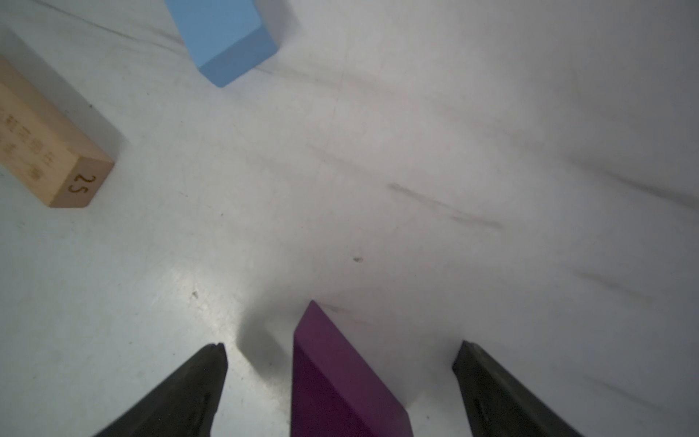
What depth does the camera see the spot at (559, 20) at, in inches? approx. 3.7 inches
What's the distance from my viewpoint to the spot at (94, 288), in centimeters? approx. 10.9 centimeters
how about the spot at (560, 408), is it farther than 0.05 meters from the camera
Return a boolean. true
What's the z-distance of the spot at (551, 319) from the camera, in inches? approx. 3.7 inches
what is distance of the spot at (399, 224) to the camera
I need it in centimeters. approx. 9.9 centimeters
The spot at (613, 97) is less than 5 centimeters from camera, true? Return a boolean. false
